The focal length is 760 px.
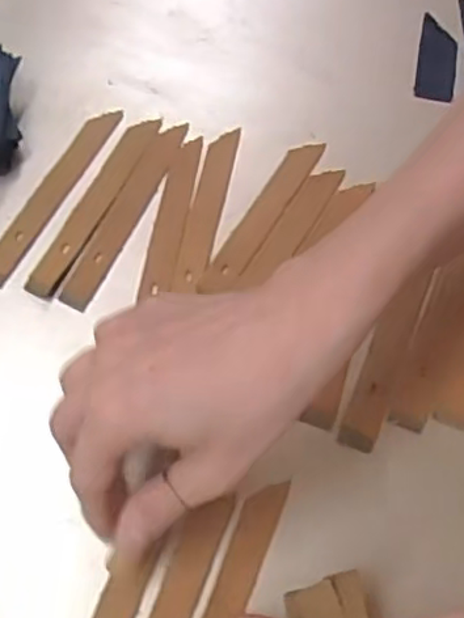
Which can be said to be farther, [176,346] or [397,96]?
[397,96]

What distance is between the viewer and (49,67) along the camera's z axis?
1.483 feet

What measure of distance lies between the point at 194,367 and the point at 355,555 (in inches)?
5.28

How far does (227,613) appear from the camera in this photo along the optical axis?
13.40 inches

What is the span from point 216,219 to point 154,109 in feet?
0.27

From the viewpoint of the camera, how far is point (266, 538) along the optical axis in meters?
0.36

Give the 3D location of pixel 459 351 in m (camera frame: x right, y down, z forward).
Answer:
(0.113, 0.020, 0.398)

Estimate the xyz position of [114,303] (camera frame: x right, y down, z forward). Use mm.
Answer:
(-62, -3, 398)

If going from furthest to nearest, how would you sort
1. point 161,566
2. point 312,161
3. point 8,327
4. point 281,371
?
point 312,161 > point 8,327 > point 161,566 > point 281,371

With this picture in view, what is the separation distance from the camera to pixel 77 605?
0.34 meters

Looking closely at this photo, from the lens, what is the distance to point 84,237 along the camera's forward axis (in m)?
0.41

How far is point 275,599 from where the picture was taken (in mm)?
346

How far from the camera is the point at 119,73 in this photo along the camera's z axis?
0.46 m

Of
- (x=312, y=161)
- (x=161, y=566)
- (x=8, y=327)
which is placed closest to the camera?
(x=161, y=566)

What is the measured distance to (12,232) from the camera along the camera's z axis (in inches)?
16.09

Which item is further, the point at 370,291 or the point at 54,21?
the point at 54,21

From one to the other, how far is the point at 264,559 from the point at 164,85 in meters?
0.27

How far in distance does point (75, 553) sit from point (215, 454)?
0.314 feet

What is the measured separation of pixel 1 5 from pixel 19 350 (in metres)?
0.23

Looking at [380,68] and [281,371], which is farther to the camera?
[380,68]

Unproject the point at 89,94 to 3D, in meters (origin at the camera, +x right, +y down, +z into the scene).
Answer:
(-0.086, -0.129, 0.447)

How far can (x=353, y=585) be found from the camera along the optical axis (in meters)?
0.32

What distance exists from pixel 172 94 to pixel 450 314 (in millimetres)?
201
